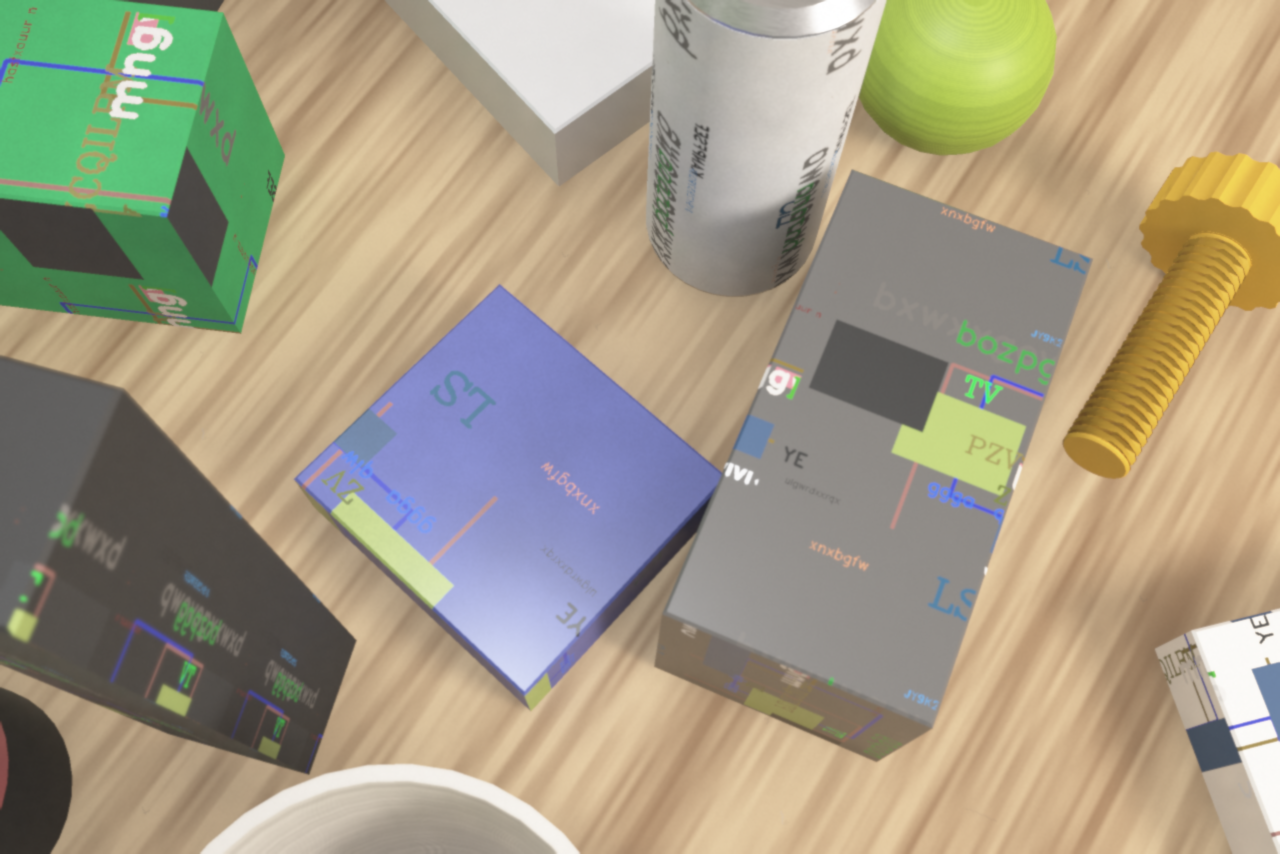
The bolt at x=1209, y=270 closer than 60 cm to the lens?

yep

Could you work out the distance between the box at x=513, y=493 and the bolt at x=1209, y=270 (cm)?

They're about 20.5 cm apart.

From this vantage point, how far off is the box at x=513, y=493 (cm)?

It's roughly 35.2 cm from the lens.

What is the depth value of the spot at x=470, y=771 (cm)?

That's 35.4 cm.

